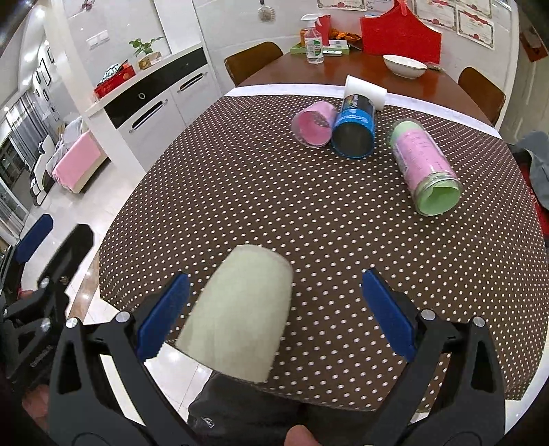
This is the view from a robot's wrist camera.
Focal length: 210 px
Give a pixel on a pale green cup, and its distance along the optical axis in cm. [240, 316], 13.4 centimetres
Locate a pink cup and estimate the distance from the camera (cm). [314, 129], 31.9 centimetres
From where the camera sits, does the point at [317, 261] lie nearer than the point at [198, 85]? yes
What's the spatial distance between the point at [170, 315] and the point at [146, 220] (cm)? 28.2 centimetres
